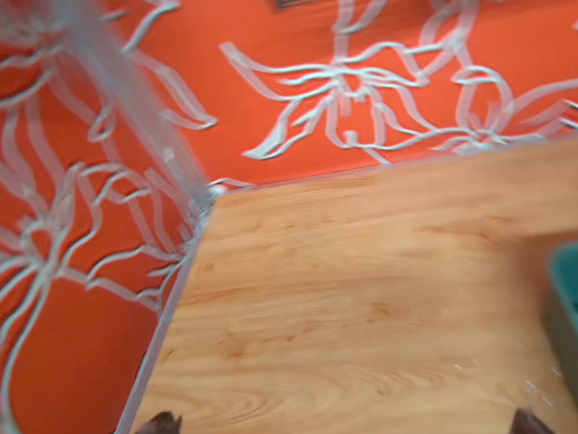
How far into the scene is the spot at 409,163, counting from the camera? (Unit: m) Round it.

0.54

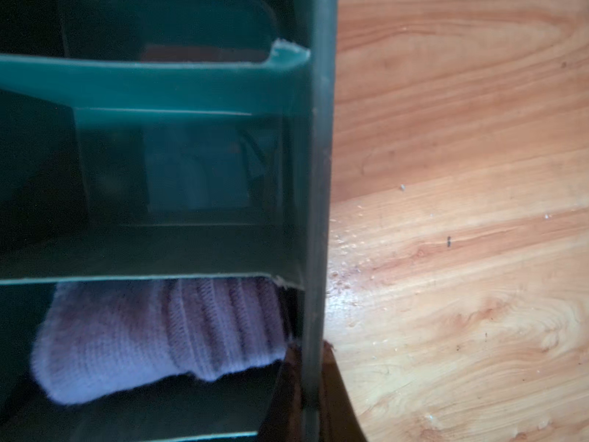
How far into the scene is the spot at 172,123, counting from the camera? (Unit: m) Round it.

0.14

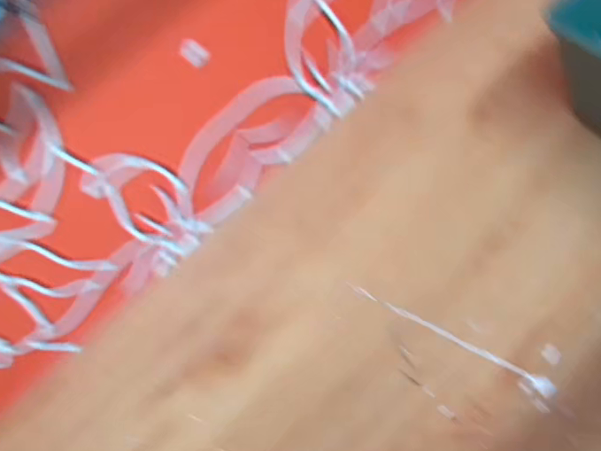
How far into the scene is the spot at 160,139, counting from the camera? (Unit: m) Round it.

0.61

